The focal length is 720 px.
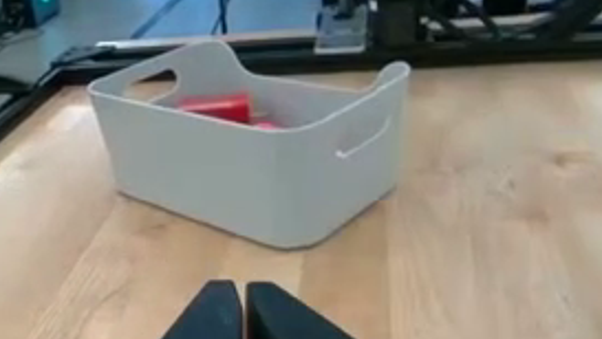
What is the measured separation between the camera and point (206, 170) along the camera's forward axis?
1.445ft

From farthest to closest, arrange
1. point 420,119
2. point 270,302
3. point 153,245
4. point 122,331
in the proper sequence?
1. point 420,119
2. point 153,245
3. point 122,331
4. point 270,302

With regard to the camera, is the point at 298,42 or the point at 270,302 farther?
the point at 298,42

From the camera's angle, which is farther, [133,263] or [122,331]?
[133,263]

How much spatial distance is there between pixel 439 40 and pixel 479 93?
0.113 metres

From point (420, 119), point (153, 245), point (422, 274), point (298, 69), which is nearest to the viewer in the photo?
point (422, 274)

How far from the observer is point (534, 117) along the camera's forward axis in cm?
60.4

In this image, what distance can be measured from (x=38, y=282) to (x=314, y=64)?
414 millimetres

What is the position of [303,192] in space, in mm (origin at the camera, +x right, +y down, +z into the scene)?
(0, 13, 420)

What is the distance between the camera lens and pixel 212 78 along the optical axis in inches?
22.68

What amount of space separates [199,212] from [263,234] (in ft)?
0.173

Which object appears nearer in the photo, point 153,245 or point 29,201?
point 153,245

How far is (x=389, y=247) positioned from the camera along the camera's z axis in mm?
437

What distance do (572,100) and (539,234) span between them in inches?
8.88

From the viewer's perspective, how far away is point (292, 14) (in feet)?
11.450

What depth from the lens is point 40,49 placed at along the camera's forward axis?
13.908ft

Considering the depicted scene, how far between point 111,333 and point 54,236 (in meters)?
0.126

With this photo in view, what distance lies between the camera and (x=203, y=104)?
544mm

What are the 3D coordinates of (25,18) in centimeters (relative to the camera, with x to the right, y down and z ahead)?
(-192.5, -106.4, 476.2)

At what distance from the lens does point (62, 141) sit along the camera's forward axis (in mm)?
625

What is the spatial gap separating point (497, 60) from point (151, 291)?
468 millimetres

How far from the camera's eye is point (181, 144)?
44.2 cm

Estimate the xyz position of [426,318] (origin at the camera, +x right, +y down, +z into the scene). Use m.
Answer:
(0.061, 0.075, 0.377)
